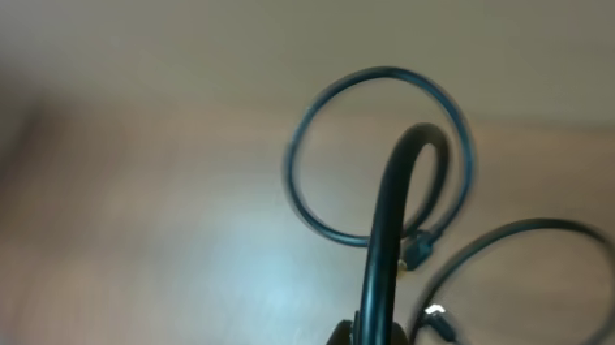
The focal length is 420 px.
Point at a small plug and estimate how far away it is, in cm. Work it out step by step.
Location: (437, 319)
Opposite edges: (429, 306), (449, 342)
Size in pixels = √((449 - 429)² + (342 - 306)²) = 41 px
True size ≈ 4.0 cm
Distance = focal length · true size / size in pixels = 420 · 4.0 / 41 = 41.0 cm
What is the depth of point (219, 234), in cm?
56.0
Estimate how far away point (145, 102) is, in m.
0.711
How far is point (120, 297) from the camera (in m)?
0.568
